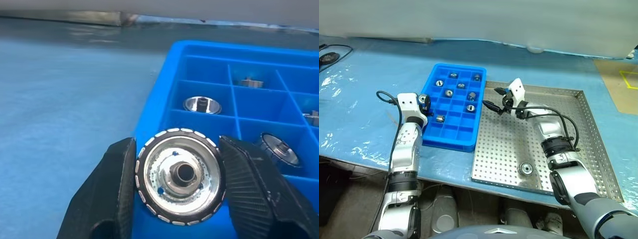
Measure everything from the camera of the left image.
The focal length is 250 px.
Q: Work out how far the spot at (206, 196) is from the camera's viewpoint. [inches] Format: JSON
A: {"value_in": 3.7}
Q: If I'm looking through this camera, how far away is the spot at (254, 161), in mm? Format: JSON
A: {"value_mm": 78}
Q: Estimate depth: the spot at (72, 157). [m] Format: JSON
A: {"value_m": 0.203}
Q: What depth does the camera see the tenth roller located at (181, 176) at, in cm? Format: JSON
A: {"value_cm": 9.5}
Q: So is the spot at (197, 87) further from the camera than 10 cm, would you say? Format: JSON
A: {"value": true}
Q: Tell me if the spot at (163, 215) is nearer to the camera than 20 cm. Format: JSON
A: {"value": true}
